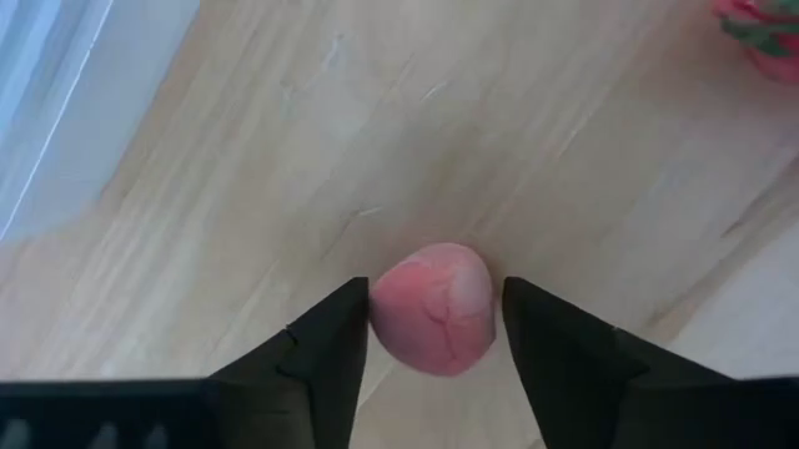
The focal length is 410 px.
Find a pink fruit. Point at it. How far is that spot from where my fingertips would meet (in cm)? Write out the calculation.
Where the fingertips would meet: pixel (440, 298), depth ≈ 11.0 cm
Pink fruit: pixel (431, 312), depth ≈ 9.2 cm
Forward = object depth - fingertip depth = 9.2 - 11.0 = -1.8 cm
Right of the fingertips ≈ -0.4 cm
Down from the fingertips ≈ 0.0 cm
Total distance = √(forward² + right² + down²) = √((-1.8)² + (-0.4)² + 0.0²) = 1.8 cm
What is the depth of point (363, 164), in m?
0.11
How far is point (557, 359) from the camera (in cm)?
7.7
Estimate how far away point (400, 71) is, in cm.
10.6
